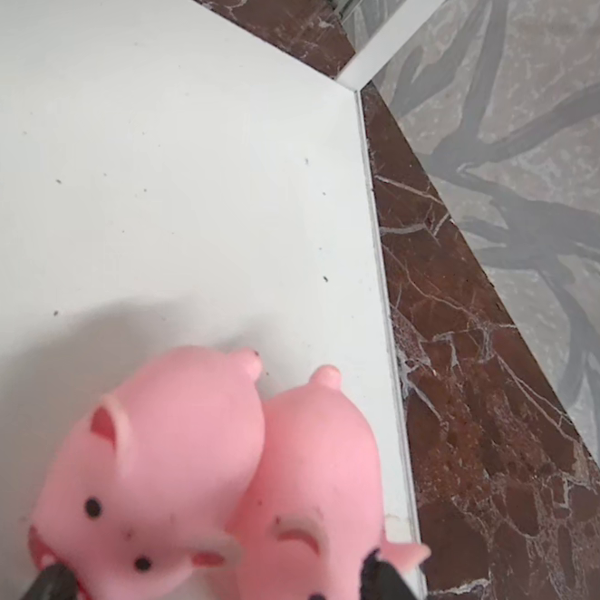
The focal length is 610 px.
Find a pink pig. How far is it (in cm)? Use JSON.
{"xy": [158, 461], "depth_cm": 9.8}
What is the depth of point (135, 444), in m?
0.10
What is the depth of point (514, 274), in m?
0.60
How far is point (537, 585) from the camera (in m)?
0.40
